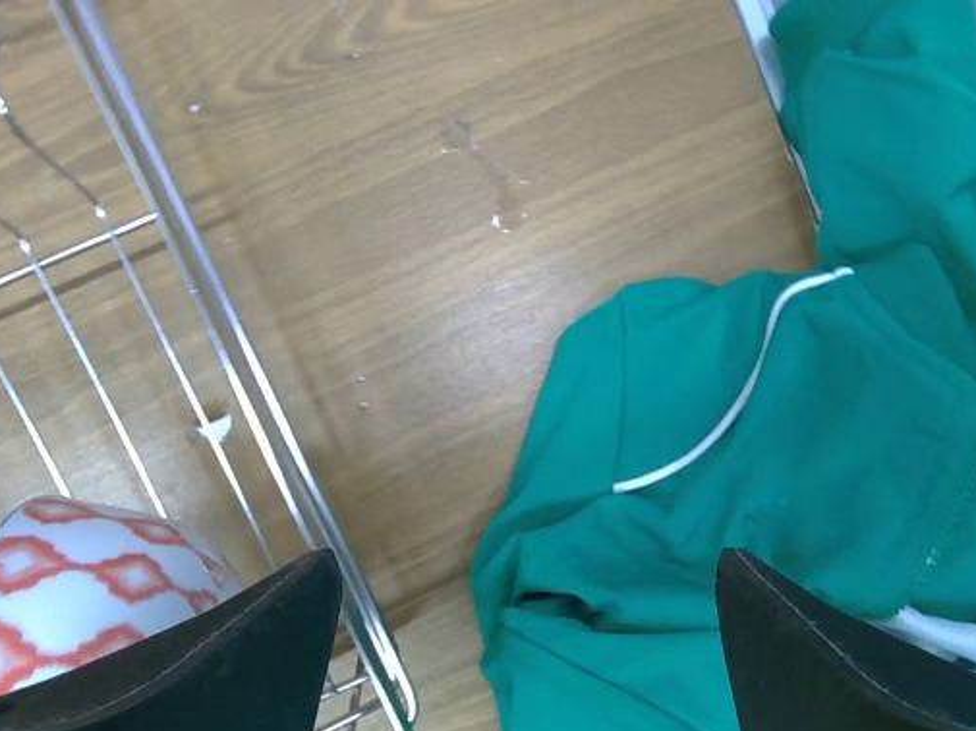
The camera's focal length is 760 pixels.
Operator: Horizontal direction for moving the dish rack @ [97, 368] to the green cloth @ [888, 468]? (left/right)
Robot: Right
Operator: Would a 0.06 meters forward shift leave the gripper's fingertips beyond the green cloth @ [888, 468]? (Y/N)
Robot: N
